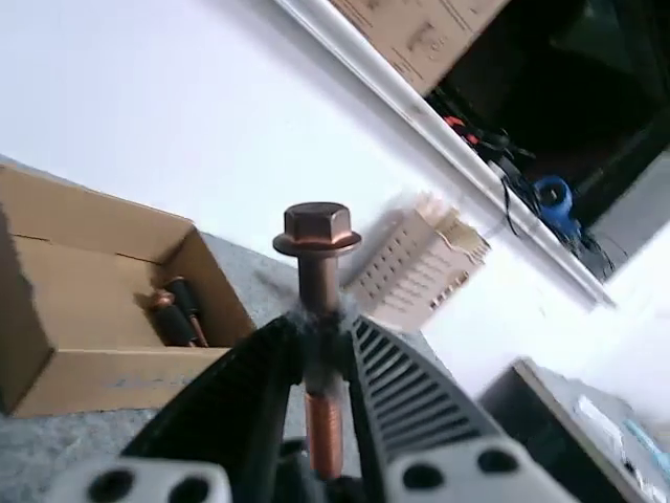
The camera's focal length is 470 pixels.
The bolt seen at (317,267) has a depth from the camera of 4.4 inches.
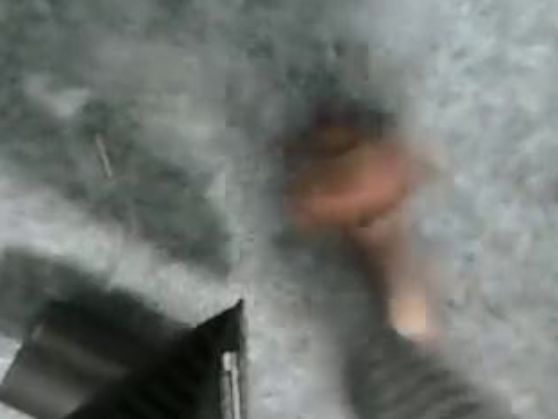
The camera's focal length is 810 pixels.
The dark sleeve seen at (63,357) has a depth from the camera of 4.7 inches.
